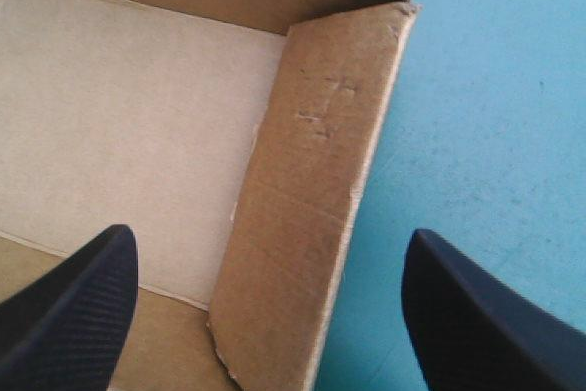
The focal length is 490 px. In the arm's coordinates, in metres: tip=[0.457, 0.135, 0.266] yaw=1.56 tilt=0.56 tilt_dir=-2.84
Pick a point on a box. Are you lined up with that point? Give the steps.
Box: pixel (184, 87)
Where the gripper would land: (321, 235)
Gap right in the image ≈ -0.090 m
Gap up in the image ≈ 0.094 m
Image right, in the arm's axes = (cos(yaw), sin(yaw)) = (cos(1.56), sin(1.56)) = (0.011, 1.000)
Image up, in the arm's axes = (-sin(yaw), cos(yaw)) = (-1.000, 0.011)
Move = gap right × image right + gap up × image up = -0.090 × (0.011, 1.000) + 0.094 × (-1.000, 0.011) = (-0.095, -0.089) m
Target = tip + move = (0.457, 0.135) + (-0.095, -0.089) = (0.362, 0.046) m
Length of the move = √((-0.095)² + (-0.089)²) = 0.130 m
Lined up (within 0.02 m)? 0.130 ≥ 0.02, so no
